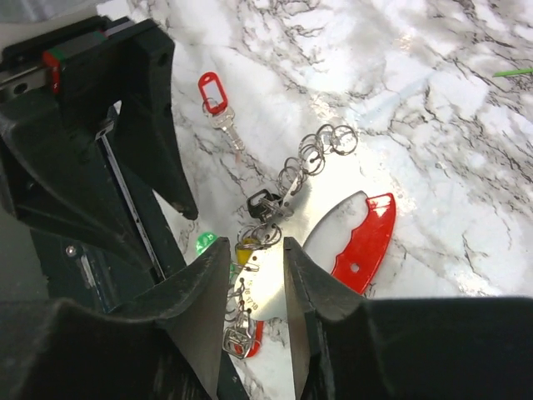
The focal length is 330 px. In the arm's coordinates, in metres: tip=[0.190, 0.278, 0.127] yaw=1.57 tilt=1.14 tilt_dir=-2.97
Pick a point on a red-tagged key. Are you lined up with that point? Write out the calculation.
Red-tagged key: pixel (211, 91)
Spot straight below the gripper: (313, 259)
Gap right in the picture ≈ -0.092 m
Gap up in the picture ≈ 0.164 m
Picture right, in the arm's axes = (cos(yaw), sin(yaw)) = (cos(1.57), sin(1.57)) = (0.001, 1.000)
Picture up, in the arm's axes = (-sin(yaw), cos(yaw)) = (-1.000, 0.001)
Move = gap right × picture right + gap up × picture up = -0.092 × (0.001, 1.000) + 0.164 × (-1.000, 0.001) = (-0.164, -0.092) m
Target = tip + move = (0.190, 0.278) + (-0.164, -0.092) = (0.026, 0.186) m
Length of the move = √((-0.164)² + (-0.092)²) = 0.188 m
Lined up (within 0.02 m)? 0.188 ≥ 0.02, so no
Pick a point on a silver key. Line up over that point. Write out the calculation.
Silver key: pixel (221, 121)
Spot straight below the gripper: (313, 259)
Gap right in the picture ≈ -0.082 m
Gap up in the picture ≈ 0.131 m
Picture right, in the arm's axes = (cos(yaw), sin(yaw)) = (cos(1.57), sin(1.57)) = (0.001, 1.000)
Picture up, in the arm's axes = (-sin(yaw), cos(yaw)) = (-1.000, 0.001)
Move = gap right × picture right + gap up × picture up = -0.082 × (0.001, 1.000) + 0.131 × (-1.000, 0.001) = (-0.131, -0.082) m
Target = tip + move = (0.190, 0.278) + (-0.131, -0.082) = (0.059, 0.196) m
Length of the move = √((-0.131)² + (-0.082)²) = 0.155 m
Lined up before the move (within 0.02 m)? 0.155 ≥ 0.02, so no
